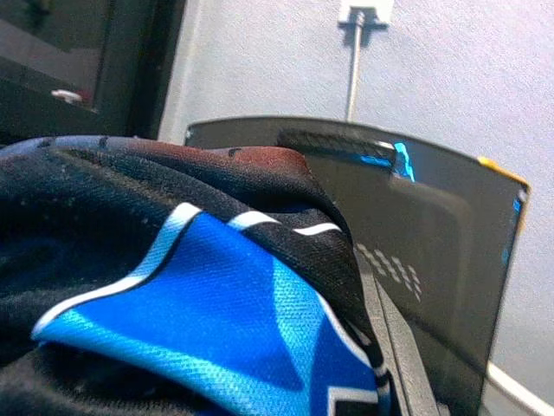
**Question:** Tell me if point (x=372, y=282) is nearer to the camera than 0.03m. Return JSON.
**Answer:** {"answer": false}

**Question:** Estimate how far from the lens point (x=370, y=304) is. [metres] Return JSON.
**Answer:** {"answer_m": 0.078}

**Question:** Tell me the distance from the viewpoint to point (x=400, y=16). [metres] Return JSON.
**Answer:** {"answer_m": 0.581}

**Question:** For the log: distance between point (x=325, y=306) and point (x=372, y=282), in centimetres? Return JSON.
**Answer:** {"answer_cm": 2.7}

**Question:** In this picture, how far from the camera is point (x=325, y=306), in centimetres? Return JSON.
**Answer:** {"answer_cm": 6.3}

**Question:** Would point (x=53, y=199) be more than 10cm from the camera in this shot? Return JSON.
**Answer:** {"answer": false}

